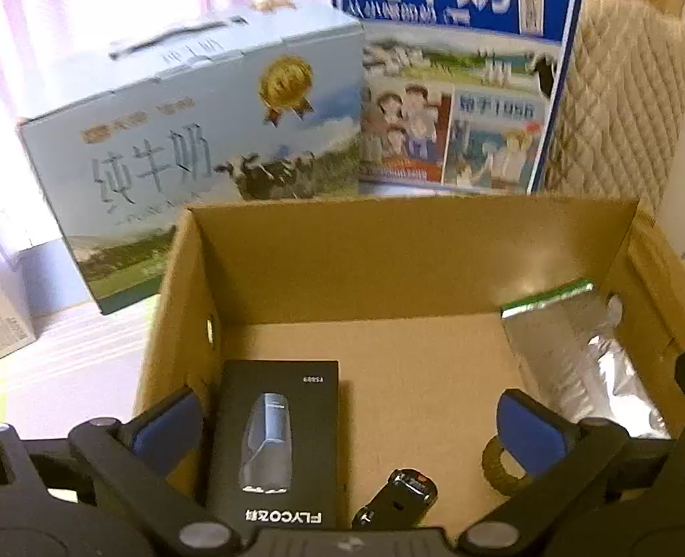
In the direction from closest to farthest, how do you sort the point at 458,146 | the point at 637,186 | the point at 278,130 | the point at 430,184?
the point at 278,130 < the point at 458,146 < the point at 430,184 < the point at 637,186

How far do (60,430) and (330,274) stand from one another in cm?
25.3

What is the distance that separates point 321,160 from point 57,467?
14.98 inches

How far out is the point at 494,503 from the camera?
0.300m

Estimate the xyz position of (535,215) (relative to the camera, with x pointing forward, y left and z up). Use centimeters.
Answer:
(33.0, -13.7, 4.5)

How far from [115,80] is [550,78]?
0.379 metres

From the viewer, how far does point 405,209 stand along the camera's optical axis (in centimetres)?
32.2

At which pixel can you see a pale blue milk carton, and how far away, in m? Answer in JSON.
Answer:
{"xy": [193, 147], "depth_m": 0.354}

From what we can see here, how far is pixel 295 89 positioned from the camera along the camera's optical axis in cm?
36.9

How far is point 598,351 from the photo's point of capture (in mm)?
313

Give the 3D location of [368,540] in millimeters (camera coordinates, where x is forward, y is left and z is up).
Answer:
(60, -3, -36)

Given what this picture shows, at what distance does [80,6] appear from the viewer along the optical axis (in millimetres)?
968

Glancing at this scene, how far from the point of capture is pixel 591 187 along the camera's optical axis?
2.318 ft

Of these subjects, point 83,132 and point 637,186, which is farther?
point 637,186

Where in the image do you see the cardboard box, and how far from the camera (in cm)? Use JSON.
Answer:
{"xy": [410, 252], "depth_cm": 35.1}

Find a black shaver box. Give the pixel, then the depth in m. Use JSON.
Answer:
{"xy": [278, 437], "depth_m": 0.292}

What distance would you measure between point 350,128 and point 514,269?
0.188 m

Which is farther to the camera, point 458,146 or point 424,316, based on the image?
point 458,146

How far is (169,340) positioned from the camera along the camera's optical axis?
0.254 meters

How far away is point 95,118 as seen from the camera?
0.969 ft

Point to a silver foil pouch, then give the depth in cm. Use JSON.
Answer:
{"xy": [575, 364], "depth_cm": 32.6}
